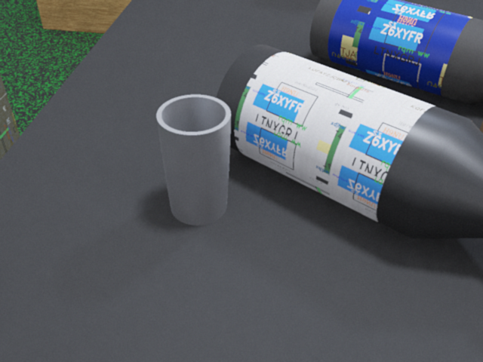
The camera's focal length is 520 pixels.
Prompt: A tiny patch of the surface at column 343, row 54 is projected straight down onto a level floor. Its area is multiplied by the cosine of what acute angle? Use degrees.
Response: approx. 70 degrees

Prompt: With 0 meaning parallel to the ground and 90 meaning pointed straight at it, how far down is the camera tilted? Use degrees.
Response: approx. 40 degrees

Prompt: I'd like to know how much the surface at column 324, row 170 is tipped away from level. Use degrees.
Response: approx. 87 degrees

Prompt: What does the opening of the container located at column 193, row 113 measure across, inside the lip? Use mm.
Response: approx. 29 mm

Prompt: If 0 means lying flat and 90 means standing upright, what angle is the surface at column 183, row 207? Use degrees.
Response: approx. 87 degrees

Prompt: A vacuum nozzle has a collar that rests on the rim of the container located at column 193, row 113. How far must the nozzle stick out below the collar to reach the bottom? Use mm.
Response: approx. 50 mm

